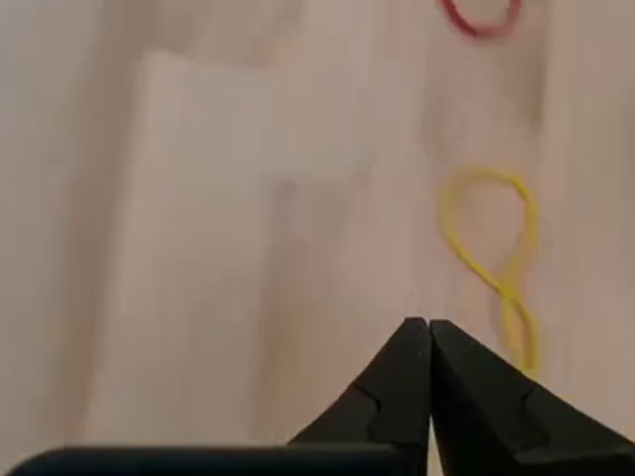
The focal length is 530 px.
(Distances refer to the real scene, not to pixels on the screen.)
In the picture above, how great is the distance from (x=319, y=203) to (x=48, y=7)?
0.100 metres

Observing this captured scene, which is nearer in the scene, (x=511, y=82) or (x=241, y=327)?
(x=241, y=327)

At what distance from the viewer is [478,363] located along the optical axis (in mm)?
78

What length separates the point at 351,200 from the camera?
0.574ft

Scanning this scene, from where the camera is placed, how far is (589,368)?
0.177 m

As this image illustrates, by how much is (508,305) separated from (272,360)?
0.268 ft

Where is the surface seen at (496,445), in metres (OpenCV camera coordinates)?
(0.021, 0.024, 0.058)

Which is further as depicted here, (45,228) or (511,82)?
(511,82)

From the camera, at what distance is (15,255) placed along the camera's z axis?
162 mm

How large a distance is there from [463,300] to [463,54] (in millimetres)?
87

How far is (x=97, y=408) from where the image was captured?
0.524 feet

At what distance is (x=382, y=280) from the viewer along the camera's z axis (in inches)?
6.80

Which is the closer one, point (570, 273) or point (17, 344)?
point (17, 344)

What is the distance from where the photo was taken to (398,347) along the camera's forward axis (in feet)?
0.286

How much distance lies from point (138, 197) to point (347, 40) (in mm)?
85

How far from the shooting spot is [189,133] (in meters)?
0.172

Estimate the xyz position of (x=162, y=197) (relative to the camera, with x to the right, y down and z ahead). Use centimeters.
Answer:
(-4.6, -1.2, 16.9)
